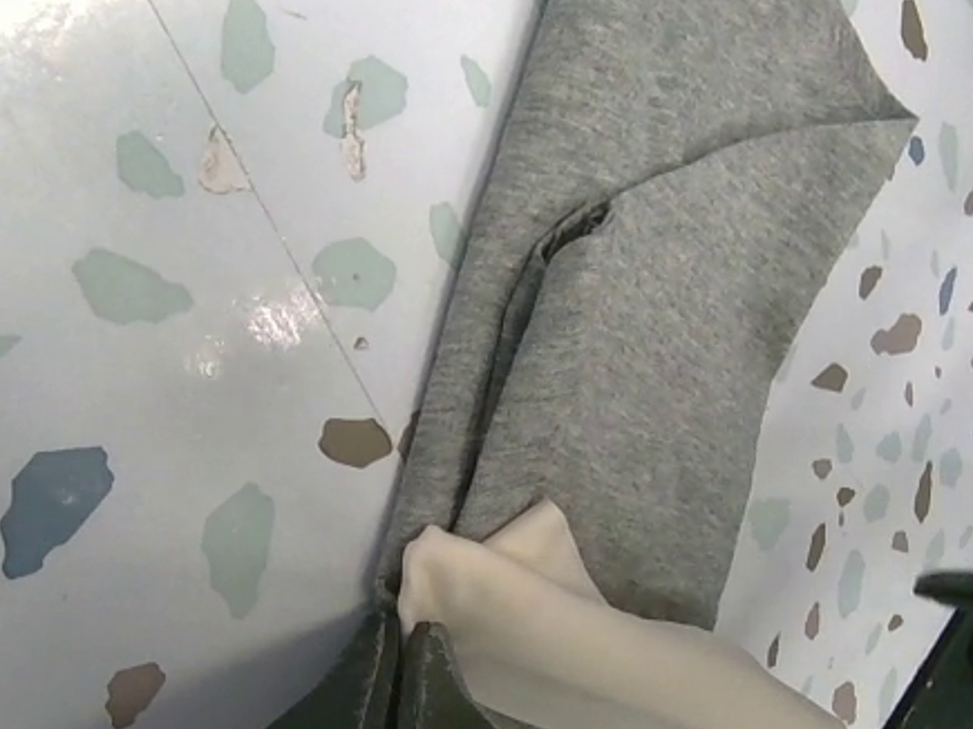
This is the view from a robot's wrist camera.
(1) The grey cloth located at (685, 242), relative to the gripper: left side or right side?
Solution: Right.
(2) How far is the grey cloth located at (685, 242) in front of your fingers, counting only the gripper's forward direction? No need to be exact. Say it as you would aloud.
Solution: Seven centimetres.
